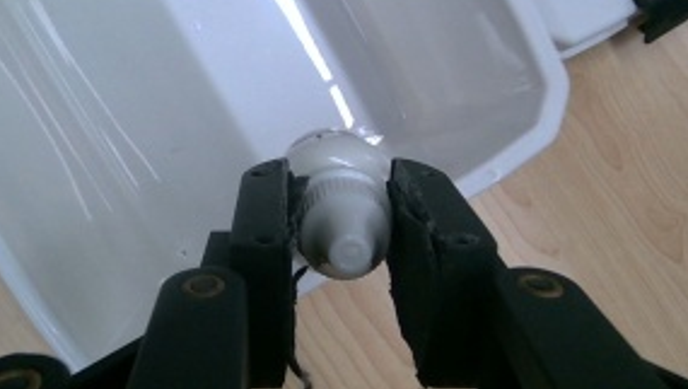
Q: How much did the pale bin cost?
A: I can't tell what the bin cost from a photo.
Q: Does the camera see the spot at pixel (430, 358) from a shorter distance than the spot at pixel (609, 146)? Format: JSON
A: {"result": true}
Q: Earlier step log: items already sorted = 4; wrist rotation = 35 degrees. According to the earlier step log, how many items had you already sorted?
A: The log says I had already sorted 4 items.
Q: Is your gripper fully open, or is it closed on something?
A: It's closed on a small, pale object with a tapered cap.
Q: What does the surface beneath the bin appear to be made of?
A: It looks like wood, or a wood-effect laminate, with a light brown grain.
Q: If I'm looking through this camera, how far away is the small white capped tube seen at (339, 213) in cm? Format: JSON
A: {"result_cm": 9.6}
Q: which one closer to camera, the spot at pixel (660, 192) or the spot at pixel (117, 240)? Format: JSON
A: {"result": "spot at pixel (117, 240)"}
